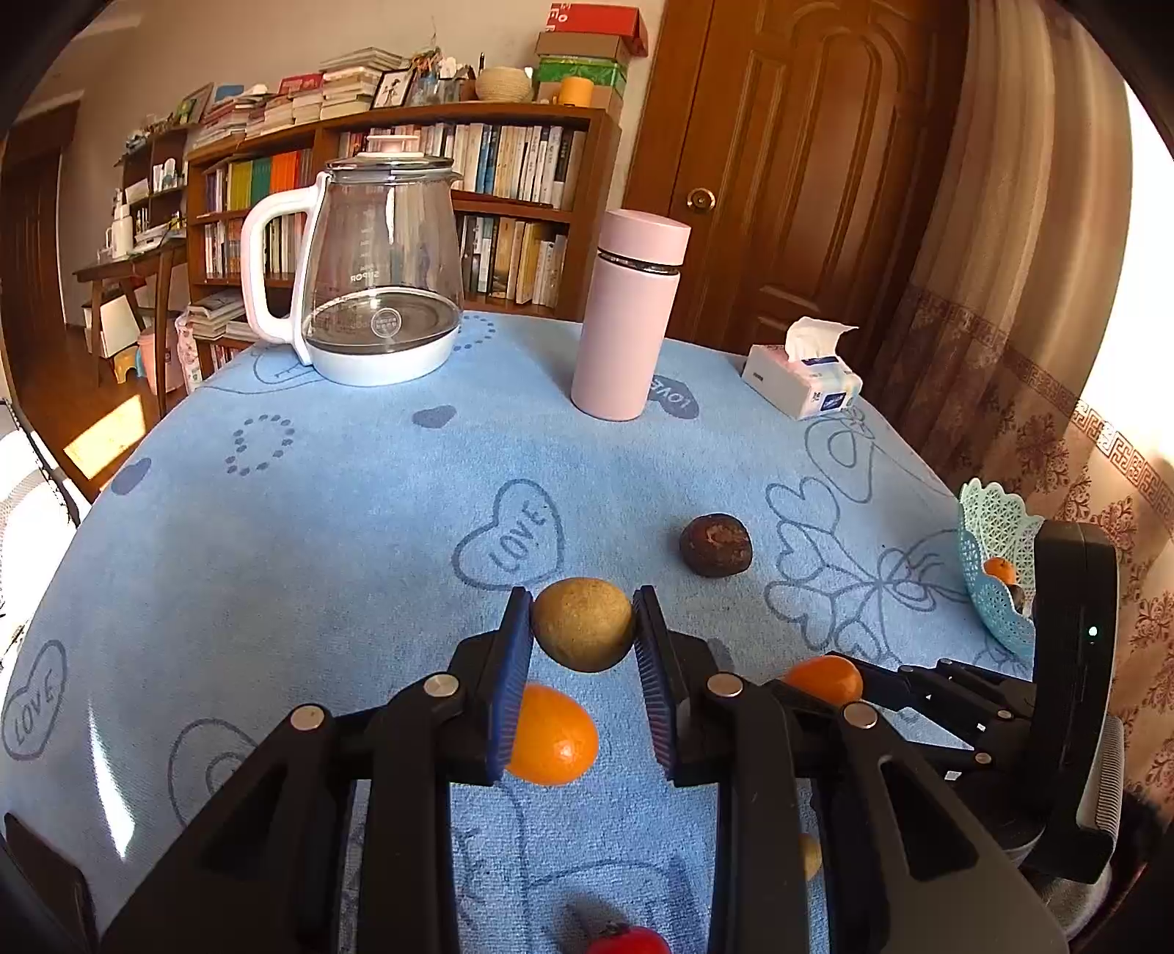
Which object has the smaller footprint in reality, the dark brown fruit at <715, 544> or the pink flask?
A) the pink flask
B) the dark brown fruit
B
When the dull tan round fruit at <580, 617> is the comparison point, does the pink flask sit farther from the camera or closer to it?
A) closer
B) farther
B
Moving the dark brown fruit at <715, 544> toward the pink flask: up or down, as seen in the picture?
A) down
B) up
B
To get to the orange at <556, 743>, what vertical direction in the photo does the pink flask need to move in?
A) down
B) up
A
Thinking about the dull tan round fruit at <580, 617>, would the dark brown fruit at <715, 544> need to go farther away from the camera or closer to the camera to end up in the same spot?
A) closer
B) farther
A
Considering only the image's vertical axis, to reach the pink flask, which way does the dull tan round fruit at <580, 617> need to move?
A) up
B) down
A
